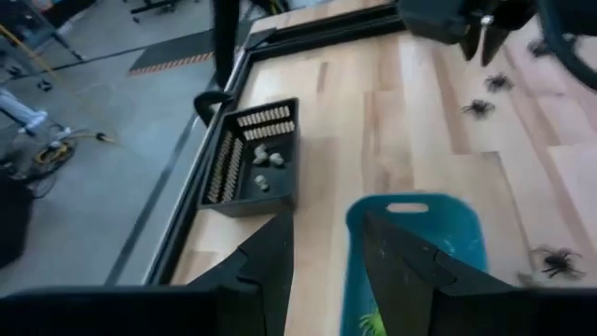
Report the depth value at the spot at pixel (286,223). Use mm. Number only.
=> 92
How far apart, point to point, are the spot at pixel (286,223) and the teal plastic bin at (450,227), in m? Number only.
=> 0.217
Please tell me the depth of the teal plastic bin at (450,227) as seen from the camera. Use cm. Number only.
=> 26.1
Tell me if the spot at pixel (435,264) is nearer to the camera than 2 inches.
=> No.
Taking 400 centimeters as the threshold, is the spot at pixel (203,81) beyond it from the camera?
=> No.
